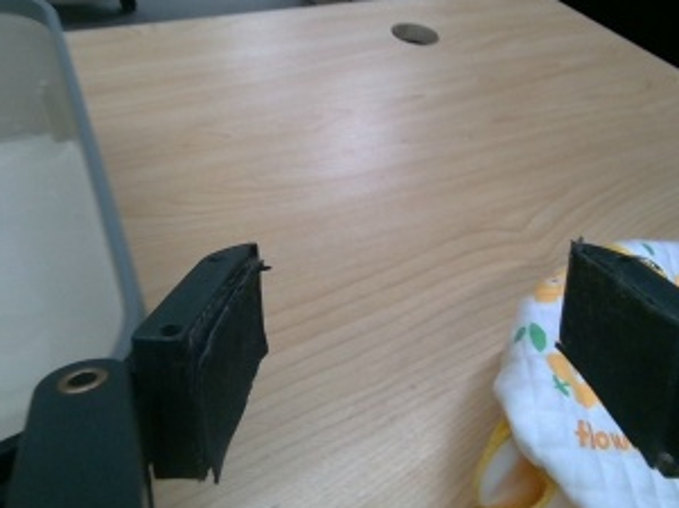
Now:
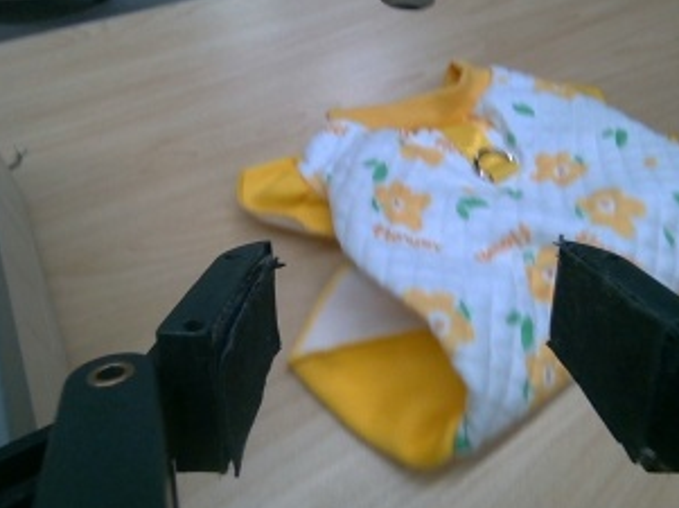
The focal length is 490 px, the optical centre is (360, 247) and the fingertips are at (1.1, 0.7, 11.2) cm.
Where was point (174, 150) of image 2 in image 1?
[211, 131]
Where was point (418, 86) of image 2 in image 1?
[418, 105]
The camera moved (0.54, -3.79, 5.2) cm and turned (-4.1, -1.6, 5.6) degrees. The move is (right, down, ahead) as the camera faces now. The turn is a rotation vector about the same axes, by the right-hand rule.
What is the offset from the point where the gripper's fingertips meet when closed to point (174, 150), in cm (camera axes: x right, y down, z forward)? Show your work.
Same point in image 1: (211, 131)
Lens distortion: small
Corrected for the turn = (211, 131) rotated by (4.1, 1.6, -5.6) degrees = (211, 109)
Disparity in y = 109 - 150 = -41 px
Pixels from centre = 109 - 247 = -138 px
Depth = (focal length × move down - pixels from centre × move ahead) / disparity = (490 × (-3.79) - (-138) × 5.2) / (-41) = (-1857.1 - (-717.6)) / (-41) = -1139.5 / (-41) = 27.8 cm
Right of the camera = (x - centre x) × depth / focal length = (174 - 360) × 27.8 / 490 = -10.6 cm
Down from the camera = (y - centre y) × depth / focal length = (150 - 247) × 27.8 / 490 = -5.5 cm
From the fingertips = (right, down, depth) - fingertips = (-10.6, -5.5, 27.8) - (1.1, 0.7, 11.2) = (-11.7, -6.2, 16.6) cm
If I closed now, would that point be between the fingertips? no
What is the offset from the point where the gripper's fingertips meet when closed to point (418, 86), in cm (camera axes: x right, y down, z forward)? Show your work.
Same point in image 1: (418, 105)
Lens distortion: small
Corrected for the turn = (418, 105) rotated by (4.1, 1.6, -5.6) degrees = (417, 60)
Disparity in y = 60 - 86 = -26 px
Pixels from centre = 60 - 247 = -187 px
Depth = (focal length × move down - pixels from centre × move ahead) / disparity = (490 × (-3.79) - (-187) × 5.2) / (-26) = (-1857.1 - (-972.4)) / (-26) = -884.7 / (-26) = 34.0 cm
Right of the camera = (x - centre x) × depth / focal length = (418 - 360) × 34.0 / 490 = 4.0 cm
Down from the camera = (y - centre y) × depth / focal length = (86 - 247) × 34.0 / 490 = -11.2 cm
From the fingertips = (right, down, depth) - fingertips = (4.0, -11.2, 34.0) - (1.1, 0.7, 11.2) = (2.9, -11.9, 22.8) cm
If I closed now, would that point be between the fingertips? no
